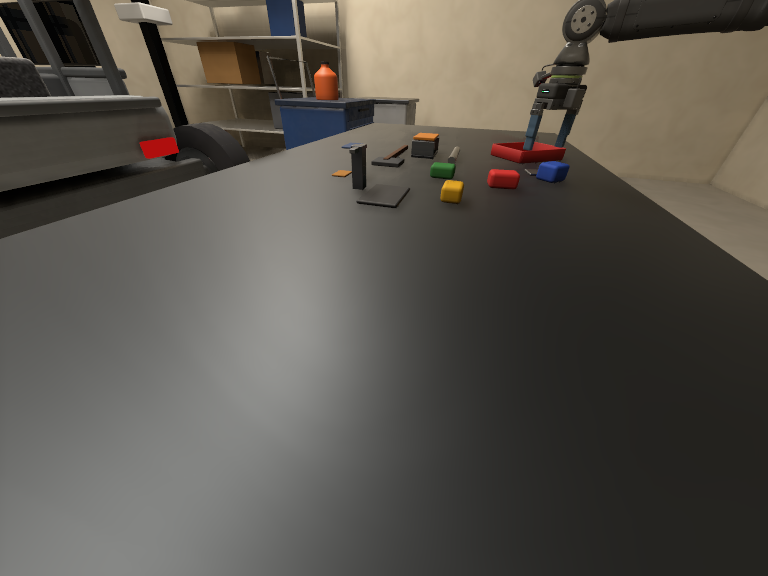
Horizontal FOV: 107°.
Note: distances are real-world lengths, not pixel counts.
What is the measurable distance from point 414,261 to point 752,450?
0.30m

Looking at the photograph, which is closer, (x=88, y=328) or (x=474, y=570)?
(x=474, y=570)

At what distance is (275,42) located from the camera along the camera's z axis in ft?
12.12

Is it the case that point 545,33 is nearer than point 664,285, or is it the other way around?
point 664,285

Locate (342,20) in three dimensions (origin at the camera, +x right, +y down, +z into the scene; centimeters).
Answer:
(-60.2, -387.8, 415.8)

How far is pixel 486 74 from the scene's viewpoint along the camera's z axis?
4026 millimetres

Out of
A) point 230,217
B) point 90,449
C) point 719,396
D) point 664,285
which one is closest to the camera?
point 90,449

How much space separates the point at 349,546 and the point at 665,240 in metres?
0.57

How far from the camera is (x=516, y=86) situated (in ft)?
13.14

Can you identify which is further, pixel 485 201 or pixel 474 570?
pixel 485 201

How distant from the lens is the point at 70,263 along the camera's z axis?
350 mm

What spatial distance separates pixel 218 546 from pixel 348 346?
0.14 metres

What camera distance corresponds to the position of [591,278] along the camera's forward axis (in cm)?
34.7

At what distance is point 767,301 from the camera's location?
0.32 metres

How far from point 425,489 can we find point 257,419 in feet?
0.38

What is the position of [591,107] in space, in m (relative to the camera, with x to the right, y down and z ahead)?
(2.821, -2.454, 3.900)

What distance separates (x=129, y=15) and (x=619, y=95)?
6147mm

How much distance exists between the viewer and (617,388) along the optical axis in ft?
0.72

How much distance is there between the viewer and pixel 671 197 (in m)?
3.46

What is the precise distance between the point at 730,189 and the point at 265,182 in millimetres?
5646

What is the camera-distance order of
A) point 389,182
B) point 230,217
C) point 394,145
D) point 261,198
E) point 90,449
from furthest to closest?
point 394,145, point 389,182, point 261,198, point 230,217, point 90,449

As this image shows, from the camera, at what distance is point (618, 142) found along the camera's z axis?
13.189 ft

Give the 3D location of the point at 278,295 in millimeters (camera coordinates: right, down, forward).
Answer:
(-113, 8, 306)
